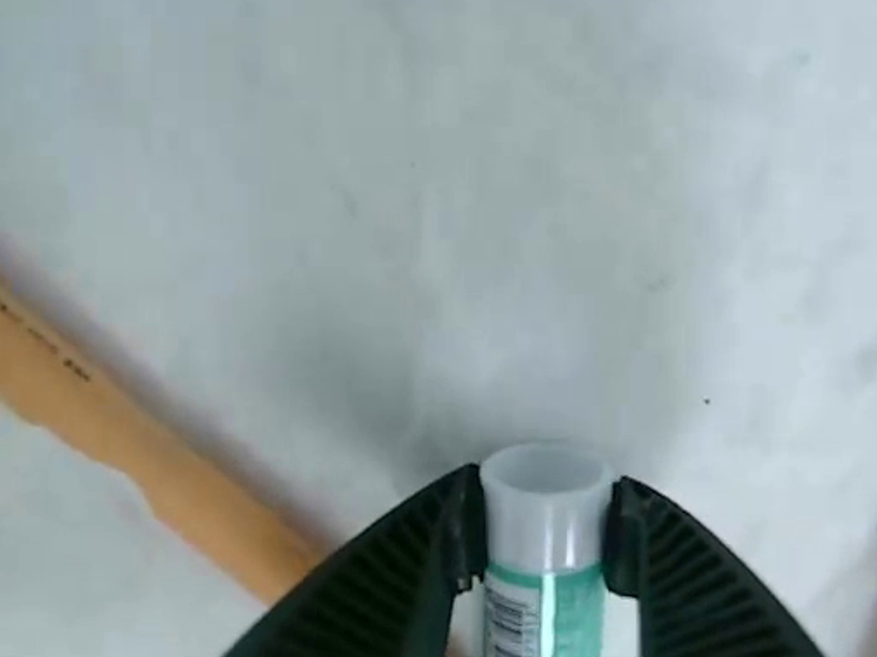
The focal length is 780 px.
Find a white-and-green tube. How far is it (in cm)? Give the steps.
Location: (539, 621)
Endpoints: (482, 620), (602, 620)
Size in pixels = 602 - 482 = 120 px
True size ≈ 2.0 cm
Depth = focal length · true size / size in pixels = 780 · 2.0 / 120 = 13.0 cm
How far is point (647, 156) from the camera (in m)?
0.124
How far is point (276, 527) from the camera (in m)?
0.142
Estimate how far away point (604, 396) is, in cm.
14.2
